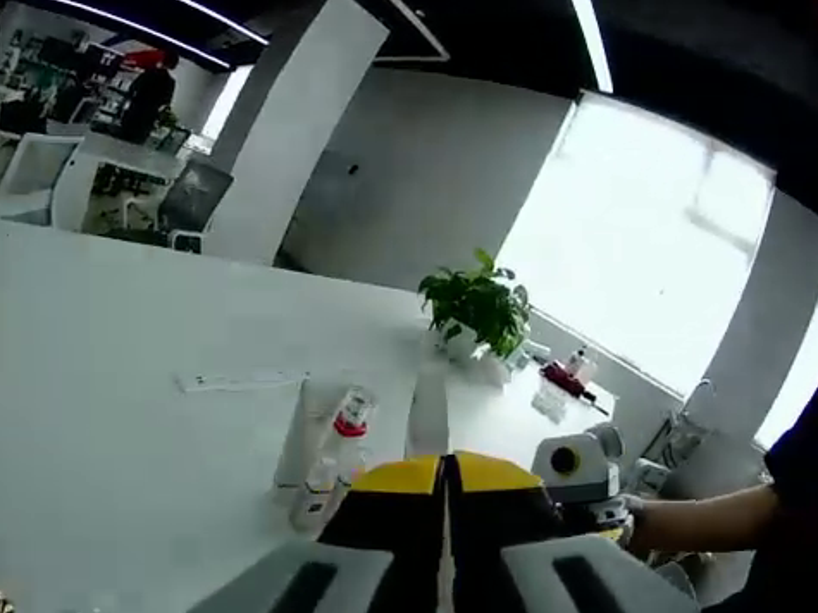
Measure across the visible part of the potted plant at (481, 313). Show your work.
Actual span ≈ 31.8 cm
Opposite edges: (459, 271), (505, 357)
Span in the image = √((505 − 459)² + (357 − 271)²) = 98 px
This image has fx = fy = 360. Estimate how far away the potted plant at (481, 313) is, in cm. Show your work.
Depth = focal length × actual span / span in the image = 360 × 31.8 / 98 = 116.8 cm
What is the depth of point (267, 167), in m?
2.609
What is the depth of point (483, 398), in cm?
99.5
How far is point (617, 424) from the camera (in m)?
2.132
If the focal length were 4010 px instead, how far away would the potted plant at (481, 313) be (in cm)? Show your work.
Depth = focal length × actual span / span in the image = 4010 × 31.8 / 98 = 1301.2 cm
